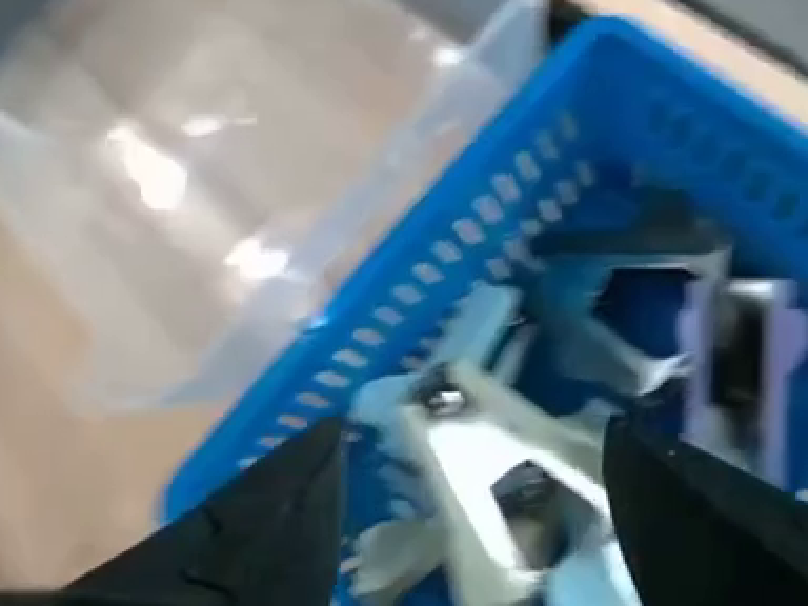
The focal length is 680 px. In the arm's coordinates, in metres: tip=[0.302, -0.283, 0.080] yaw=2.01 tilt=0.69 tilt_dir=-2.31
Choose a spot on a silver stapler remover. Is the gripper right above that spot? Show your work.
Silver stapler remover: at (476, 470)
Spot straight below the gripper: (529, 459)
Error right in the image: about -0.011 m
Error up in the image: about -0.002 m
Image right, in the arm's axes = (cos(yaw), sin(yaw)) = (cos(2.01), sin(2.01)) = (-0.425, 0.905)
Image up, in the arm's axes = (-sin(yaw), cos(yaw)) = (-0.905, -0.425)
Move = error right * image right + error up * image up = -0.011 * (-0.425, 0.905) + (-0.002) * (-0.905, -0.425) = (0.006, -0.009) m
New position = tip + move = (0.302, -0.283) + (0.006, -0.009) = (0.308, -0.292) m
Distance to move = sqrt(0.006^2 + (-0.009)^2) = 0.011 m
Lined up (within 0.02 m)? 0.011 < 0.02, so yes
